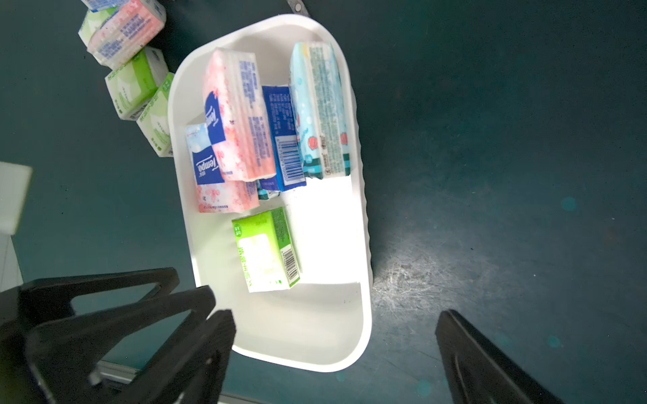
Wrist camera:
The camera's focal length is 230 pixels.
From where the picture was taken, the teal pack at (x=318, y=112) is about 137 millimetres away.
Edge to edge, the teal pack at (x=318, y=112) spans 32 millimetres.
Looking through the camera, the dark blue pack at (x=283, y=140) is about 178 millimetres away.
